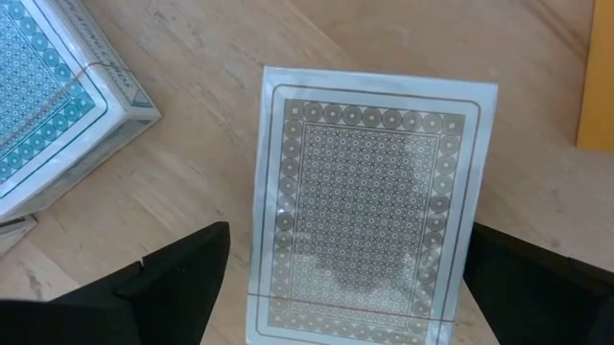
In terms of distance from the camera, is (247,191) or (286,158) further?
(247,191)

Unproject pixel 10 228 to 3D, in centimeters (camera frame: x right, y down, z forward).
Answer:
(-11.5, 2.0, 11.8)

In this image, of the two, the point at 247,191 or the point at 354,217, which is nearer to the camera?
the point at 354,217

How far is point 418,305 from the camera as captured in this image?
0.093m

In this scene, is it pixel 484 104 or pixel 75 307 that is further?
pixel 484 104

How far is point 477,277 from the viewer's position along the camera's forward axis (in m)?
0.091

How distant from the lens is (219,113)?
0.359ft

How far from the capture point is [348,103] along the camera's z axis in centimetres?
8.5

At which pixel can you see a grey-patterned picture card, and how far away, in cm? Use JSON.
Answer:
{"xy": [365, 200], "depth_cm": 8.9}

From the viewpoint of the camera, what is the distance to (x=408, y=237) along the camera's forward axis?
0.295ft

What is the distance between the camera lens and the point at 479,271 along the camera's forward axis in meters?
0.090

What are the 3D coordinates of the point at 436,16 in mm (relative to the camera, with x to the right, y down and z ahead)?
(40, -50, 97)

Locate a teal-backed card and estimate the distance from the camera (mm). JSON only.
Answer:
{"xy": [48, 105], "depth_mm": 98}

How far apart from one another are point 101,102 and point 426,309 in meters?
0.118

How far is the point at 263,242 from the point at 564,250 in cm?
10.0

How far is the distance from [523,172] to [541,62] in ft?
0.114

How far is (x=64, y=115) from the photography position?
9.7 cm

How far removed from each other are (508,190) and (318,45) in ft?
0.261

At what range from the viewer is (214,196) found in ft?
0.376
